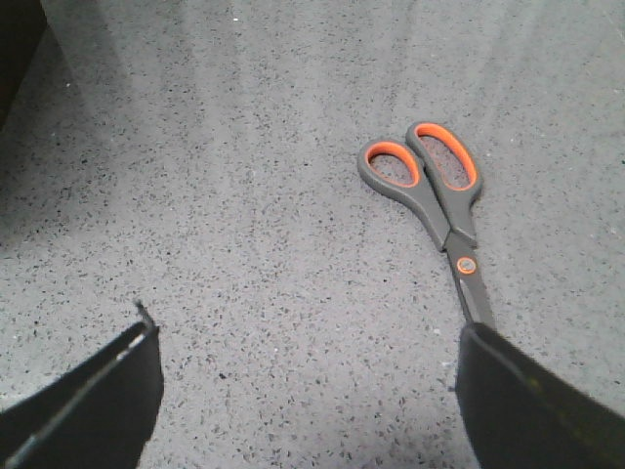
In the actual world, the surface at column 341, row 149 is how far from the surface at column 400, row 156?
A) 4.3 cm
B) 13.9 cm
C) 7.7 cm
D) 25.0 cm
A
How far does the surface at column 400, row 156 lie from the point of view of this shot?
A) 33.2 cm
B) 19.3 cm
A
how far is the surface at column 447, row 195 from the surface at column 18, row 380 in real life
A) 26.0 cm
B) 17.3 cm
A
which one is more distant the surface at column 417, row 51 or the surface at column 341, row 149
A) the surface at column 341, row 149
B) the surface at column 417, row 51
B
Can you tell how far the surface at column 208, row 349 is from the camera?
A) 13.5 cm
B) 25.2 cm
C) 7.2 cm
D) 3.9 cm
B
whats closer to the camera the surface at column 18, row 380 or the surface at column 510, row 197
A) the surface at column 18, row 380
B) the surface at column 510, row 197
A
Kindly provide the distance between the surface at column 510, row 197 and the surface at column 208, row 349.
A) 9.2 cm
B) 32.9 cm
C) 14.1 cm
D) 21.5 cm
D
